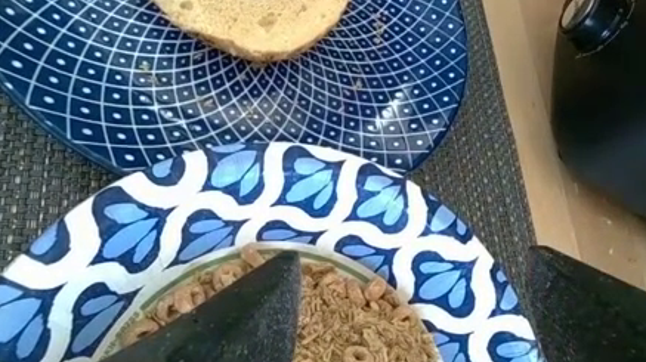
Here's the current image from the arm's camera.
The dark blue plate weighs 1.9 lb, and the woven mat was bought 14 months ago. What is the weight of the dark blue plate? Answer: The dark blue plate weighs 1.9 lb.
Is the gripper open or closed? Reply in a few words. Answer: It is open.
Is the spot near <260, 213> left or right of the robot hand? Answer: left
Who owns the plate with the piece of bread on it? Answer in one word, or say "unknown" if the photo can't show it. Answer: Unknown
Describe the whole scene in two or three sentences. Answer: A bowl or plate with a blue and white leaf-like pattern holds dry cereal with ring-shaped pieces, and two dark gripper fingers reach in over it. Behind it, a dark blue patterned plate holds a piece of bread and some crumbs. Both are on a dark woven mat, with a black object on a light wooden surface to the right.
